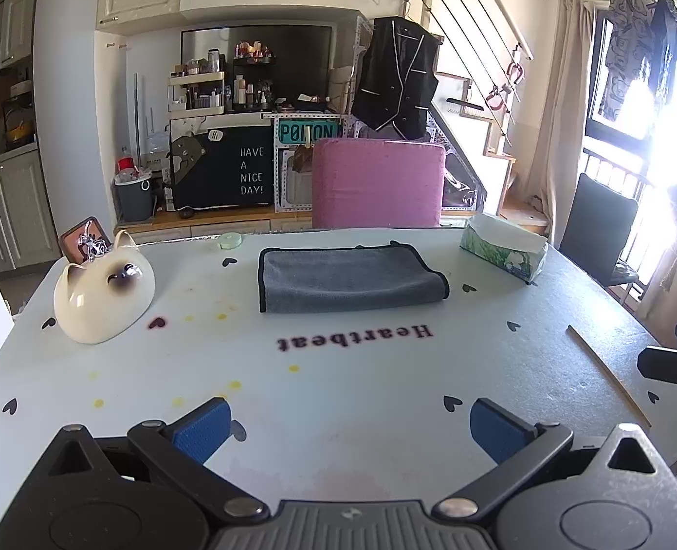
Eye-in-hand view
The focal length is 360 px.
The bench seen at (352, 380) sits 0.42 metres from the camera.
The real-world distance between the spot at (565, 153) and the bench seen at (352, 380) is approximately 2.94 metres.
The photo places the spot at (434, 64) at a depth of 1.77 metres.
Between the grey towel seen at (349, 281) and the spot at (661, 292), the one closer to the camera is the grey towel seen at (349, 281).
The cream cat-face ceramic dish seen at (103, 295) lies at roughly 0.42 metres from the camera.
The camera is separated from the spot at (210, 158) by 1.93 metres.
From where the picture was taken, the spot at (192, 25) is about 1.75 metres away.
